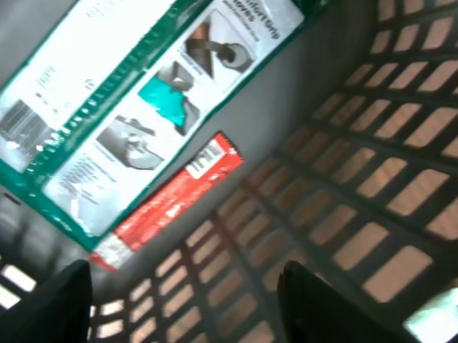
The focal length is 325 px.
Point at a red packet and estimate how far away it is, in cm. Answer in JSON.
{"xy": [175, 203], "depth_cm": 27.4}
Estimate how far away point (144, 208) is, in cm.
27.2
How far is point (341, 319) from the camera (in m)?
0.061
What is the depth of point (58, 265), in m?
0.281
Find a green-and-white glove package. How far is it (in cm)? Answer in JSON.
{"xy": [132, 85], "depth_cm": 24.5}
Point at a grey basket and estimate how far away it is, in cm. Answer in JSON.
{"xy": [419, 134], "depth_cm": 17.4}
